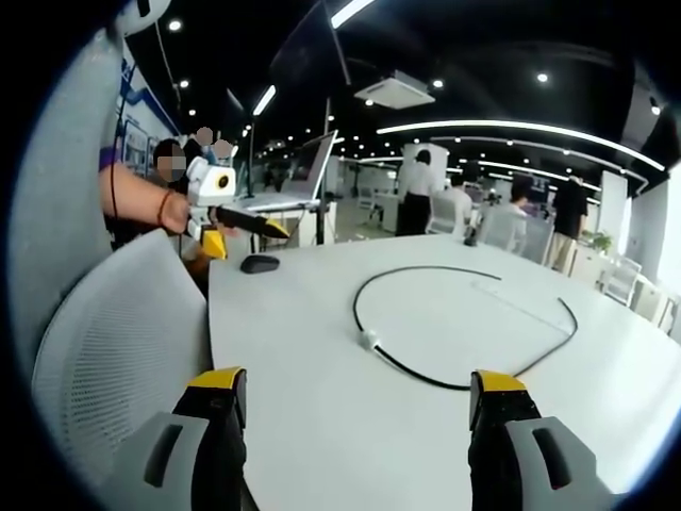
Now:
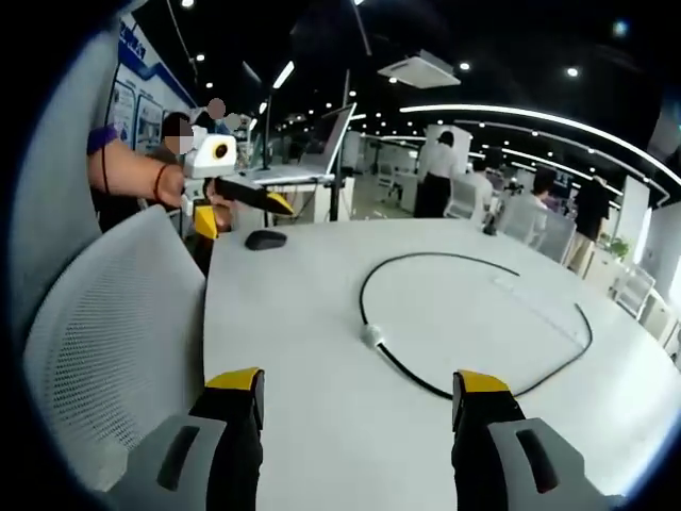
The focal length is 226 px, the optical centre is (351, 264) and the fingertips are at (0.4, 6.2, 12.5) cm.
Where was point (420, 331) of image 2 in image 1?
[412, 334]
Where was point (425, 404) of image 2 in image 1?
[425, 397]
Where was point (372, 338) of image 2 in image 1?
[368, 342]
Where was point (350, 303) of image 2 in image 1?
[345, 314]
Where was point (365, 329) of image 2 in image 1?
[361, 335]
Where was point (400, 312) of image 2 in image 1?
[392, 319]
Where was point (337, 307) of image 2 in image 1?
[333, 318]
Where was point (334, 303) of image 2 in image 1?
[330, 315]
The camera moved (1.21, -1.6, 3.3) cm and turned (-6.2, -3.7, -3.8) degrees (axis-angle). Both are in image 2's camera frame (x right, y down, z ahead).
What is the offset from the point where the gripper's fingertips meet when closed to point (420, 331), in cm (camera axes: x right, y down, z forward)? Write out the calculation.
Match in image 1: (412, 334)
Lens distortion: small
Corrected for the turn = (412, 334) rotated by (6.2, 3.7, 3.8) degrees = (422, 313)
Shift in y = 313 - 331 = -18 px
Pixels from centre = 313 - 264 = 49 px
Depth = (focal length × move down - pixels from centre × move ahead) / shift = (226 × (-1.6) - 49 × 3.3) / (-18) = (-361.6 - 161.7) / (-18) = -523.3 / (-18) = 29.1 cm
Right of the camera ≈ 9.5 cm
Down from the camera ≈ 9.2 cm
Offset = (right, down, depth) - fingertips = (9.5, 9.2, 29.1) - (0.4, 6.2, 12.5) = (9.1, 3.0, 16.6) cm
Would closing now pinch that exact spot? no
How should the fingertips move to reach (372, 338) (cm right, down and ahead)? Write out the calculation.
Match in image 1: (368, 342)
Lens distortion: too large to triangulate
Depth ≈ 26.7 cm
Right of the camera ≈ 2.5 cm
Down from the camera ≈ 9.0 cm
Offset = (right, down, depth) - fingertips = (2.5, 9.0, 26.7) - (0.4, 6.2, 12.5) = (2.1, 2.8, 14.2) cm
Would closing now pinch that exact spot? no
